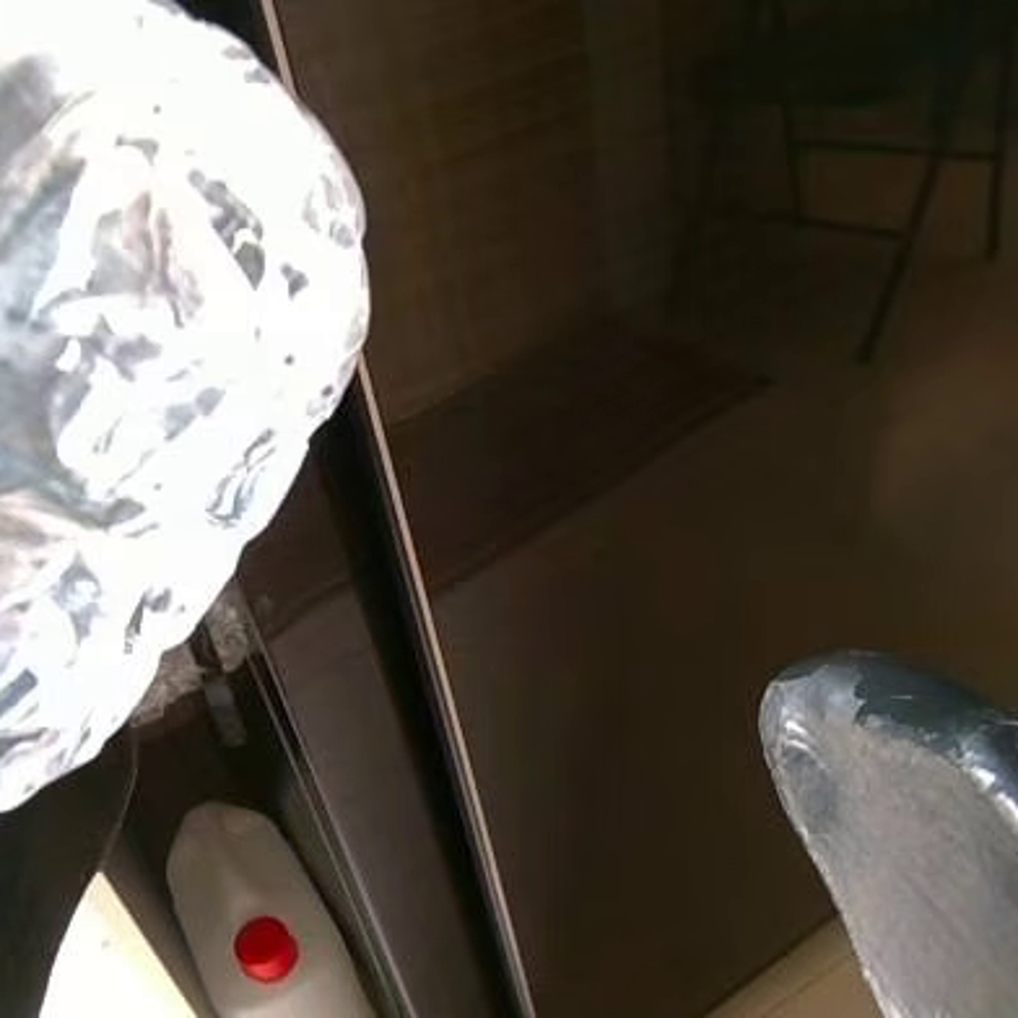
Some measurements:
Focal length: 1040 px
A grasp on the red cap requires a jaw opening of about 3.9 cm.
